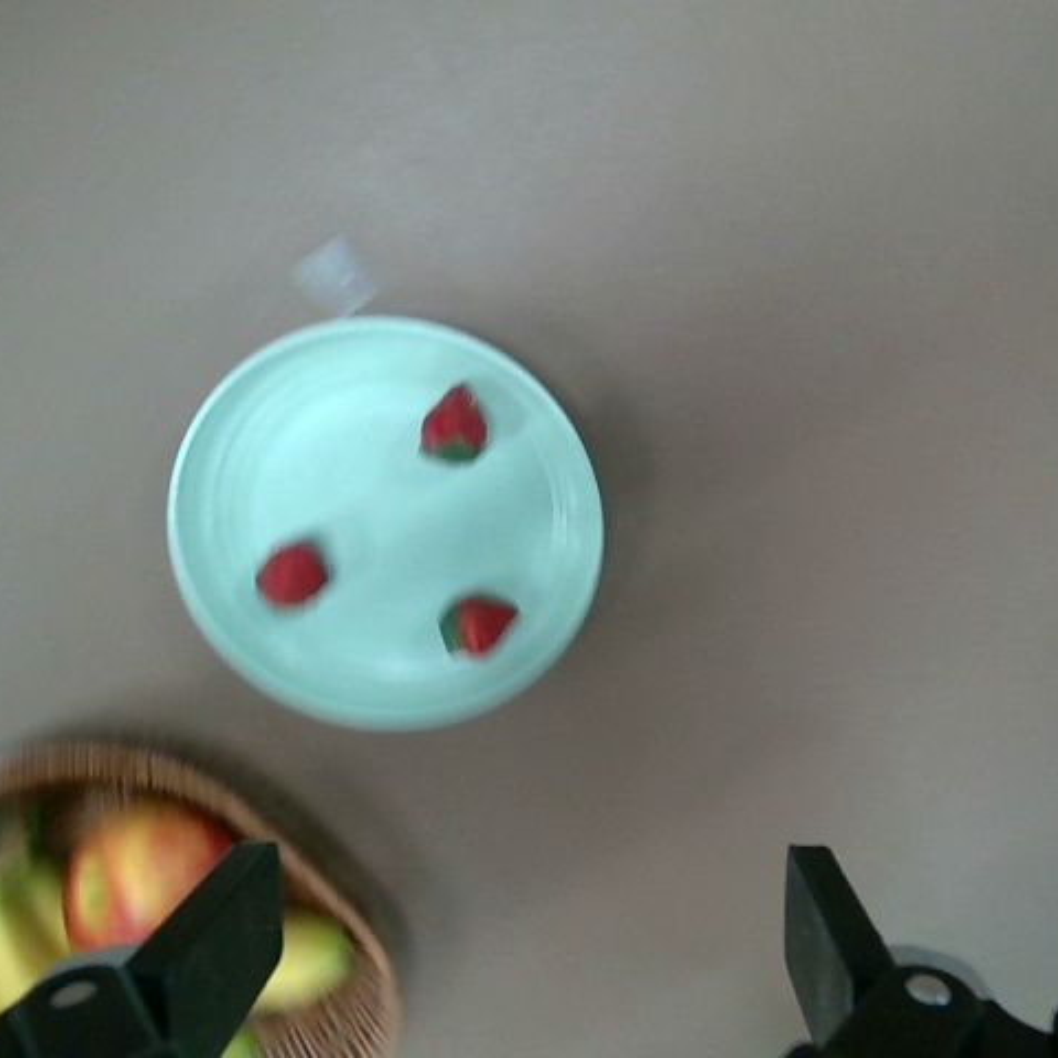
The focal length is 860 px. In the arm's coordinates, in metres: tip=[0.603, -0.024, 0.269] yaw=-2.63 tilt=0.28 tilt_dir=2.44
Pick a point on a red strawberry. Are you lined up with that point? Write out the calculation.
Red strawberry: pixel (455, 428)
Spot straight below the gripper: (510, 478)
Gap right in the image ~ -0.024 m
Gap up in the image ~ 0.029 m
Image right, in the arm's axes = (cos(yaw), sin(yaw)) = (cos(-2.63), sin(-2.63)) = (-0.872, -0.490)
Image up, in the arm's axes = (-sin(yaw), cos(yaw)) = (0.490, -0.872)
Move = gap right * image right + gap up * image up = -0.024 * (-0.872, -0.490) + 0.029 * (0.490, -0.872) = (0.035, -0.014) m
Goal = tip + move = (0.603, -0.024) + (0.035, -0.014) = (0.638, -0.038) m
Length of the move = sqrt(0.035**2 + (-0.014)**2) = 0.038 m
Lined up (within 0.02 m)? 0.038 >= 0.02, so no
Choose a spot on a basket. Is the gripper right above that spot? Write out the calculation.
Basket: pixel (78, 776)
Spot straight below the gripper: (510, 478)
Gap right in the image ~ -0.217 m
Gap up in the image ~ -0.129 m
Image right, in the arm's axes = (cos(yaw), sin(yaw)) = (cos(-2.63), sin(-2.63)) = (-0.872, -0.490)
Image up, in the arm's axes = (-sin(yaw), cos(yaw)) = (0.490, -0.872)
Move = gap right * image right + gap up * image up = -0.217 * (-0.872, -0.490) + (-0.129) * (0.490, -0.872) = (0.126, 0.219) m
Goal = tip + move = (0.603, -0.024) + (0.126, 0.219) = (0.729, 0.195) m
Length of the move = sqrt(0.126**2 + 0.219**2) = 0.253 m
Lined up (within 0.02 m)? 0.253 >= 0.02, so no
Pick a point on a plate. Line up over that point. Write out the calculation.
Plate: pixel (298, 450)
Spot straight below the gripper: (510, 478)
Gap right in the image ~ -0.099 m
Gap up in the image ~ 0.019 m
Image right, in the arm's axes = (cos(yaw), sin(yaw)) = (cos(-2.63), sin(-2.63)) = (-0.872, -0.490)
Image up, in the arm's axes = (-sin(yaw), cos(yaw)) = (0.490, -0.872)
Move = gap right * image right + gap up * image up = -0.099 * (-0.872, -0.490) + 0.019 * (0.490, -0.872) = (0.096, 0.032) m
Goal = tip + move = (0.603, -0.024) + (0.096, 0.032) = (0.699, 0.008) m
Length of the move = sqrt(0.096**2 + 0.032**2) = 0.101 m
Already lined up (within 0.02 m)? 0.101 >= 0.02, so no
